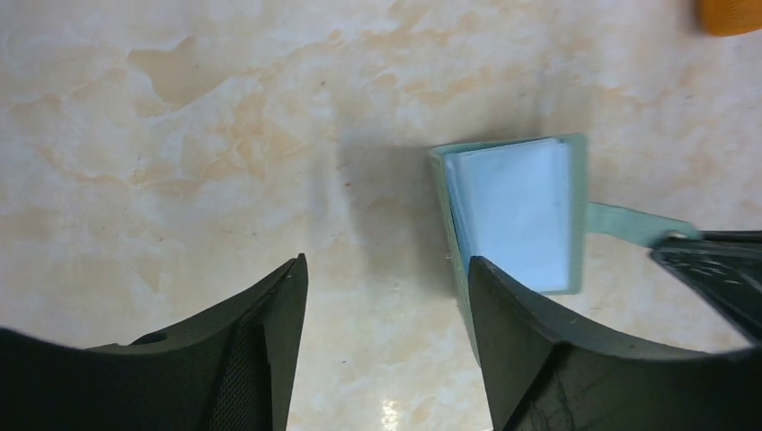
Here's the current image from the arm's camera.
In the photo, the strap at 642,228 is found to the right of the gripper.
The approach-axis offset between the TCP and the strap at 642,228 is 5.5cm.
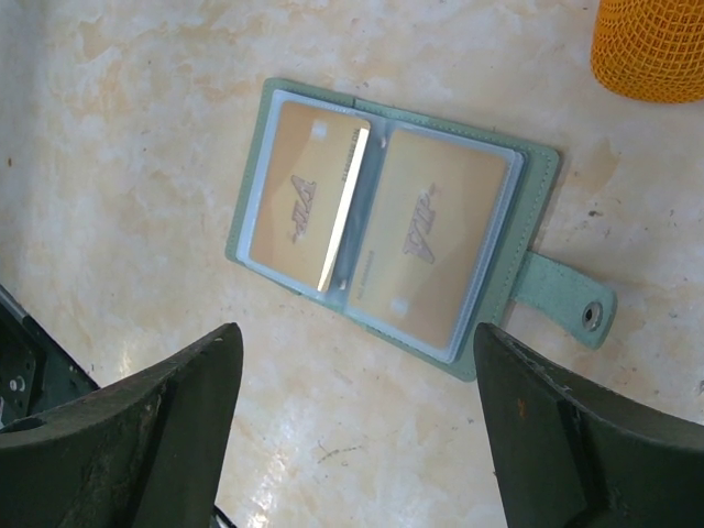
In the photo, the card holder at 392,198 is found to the right of the gripper.
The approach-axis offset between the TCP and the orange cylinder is 5.7cm.
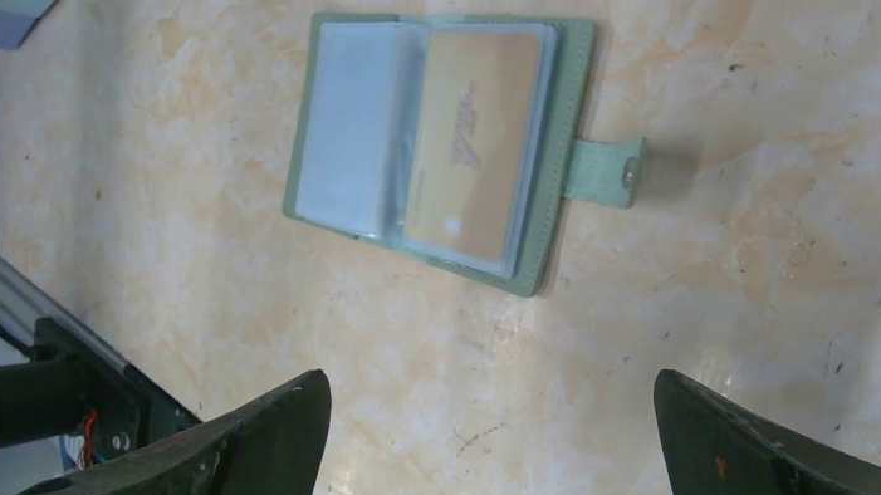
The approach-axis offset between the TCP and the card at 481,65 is 12.8cm.
